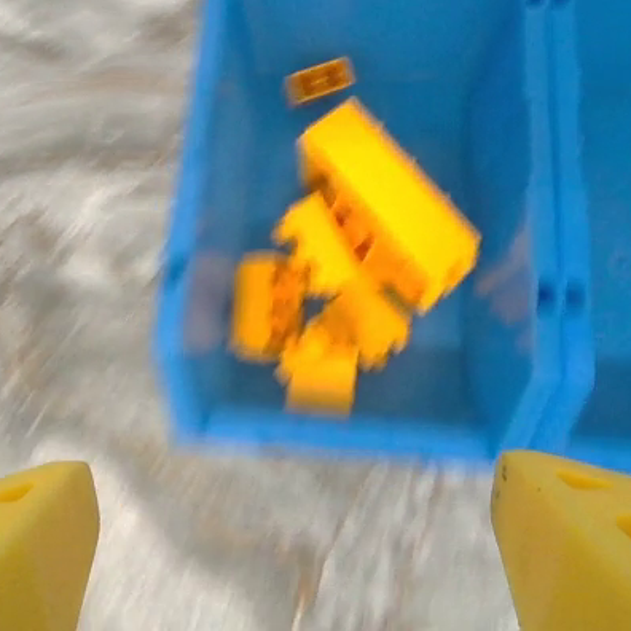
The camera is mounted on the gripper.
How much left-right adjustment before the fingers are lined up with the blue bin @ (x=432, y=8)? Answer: right 7.4 centimeters
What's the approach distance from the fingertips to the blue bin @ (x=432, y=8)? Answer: 27.0 centimeters
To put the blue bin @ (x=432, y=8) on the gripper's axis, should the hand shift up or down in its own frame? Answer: up
